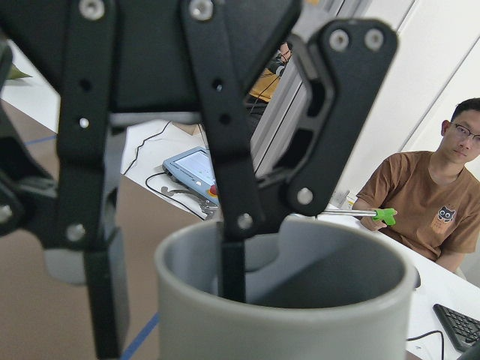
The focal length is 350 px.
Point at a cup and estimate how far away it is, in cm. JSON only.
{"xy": [331, 288], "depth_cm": 15.5}
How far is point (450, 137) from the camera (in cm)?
135.8
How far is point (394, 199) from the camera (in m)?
1.500
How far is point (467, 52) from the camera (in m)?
2.028
